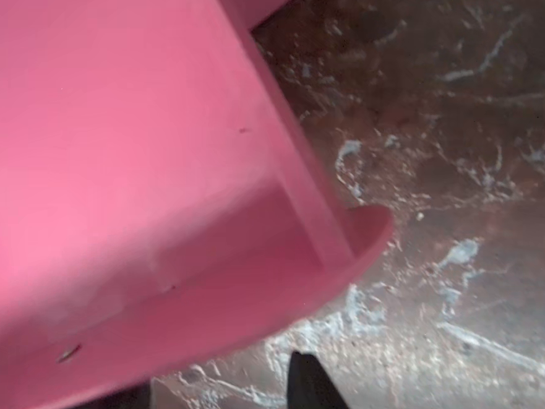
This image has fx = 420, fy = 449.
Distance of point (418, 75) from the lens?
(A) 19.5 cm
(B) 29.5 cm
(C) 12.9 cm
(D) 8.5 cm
(A)
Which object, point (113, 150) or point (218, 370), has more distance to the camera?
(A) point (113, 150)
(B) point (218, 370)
(B)
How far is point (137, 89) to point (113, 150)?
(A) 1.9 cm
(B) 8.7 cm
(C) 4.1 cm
(A)
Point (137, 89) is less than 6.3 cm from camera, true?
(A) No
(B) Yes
(A)
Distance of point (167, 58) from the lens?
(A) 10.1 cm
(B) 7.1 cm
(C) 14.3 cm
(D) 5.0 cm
(A)
